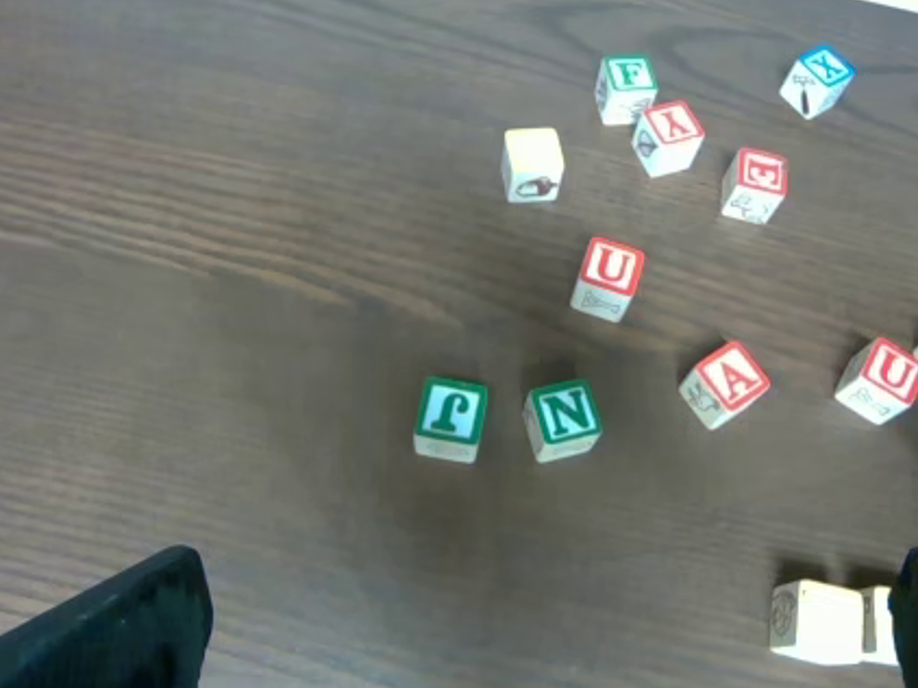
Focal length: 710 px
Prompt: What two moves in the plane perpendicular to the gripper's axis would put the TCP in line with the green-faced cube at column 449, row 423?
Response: Aligning the claw with the green-faced cube at column 449, row 423 in gripper coordinates takes 44 mm to the left and 107 mm down.

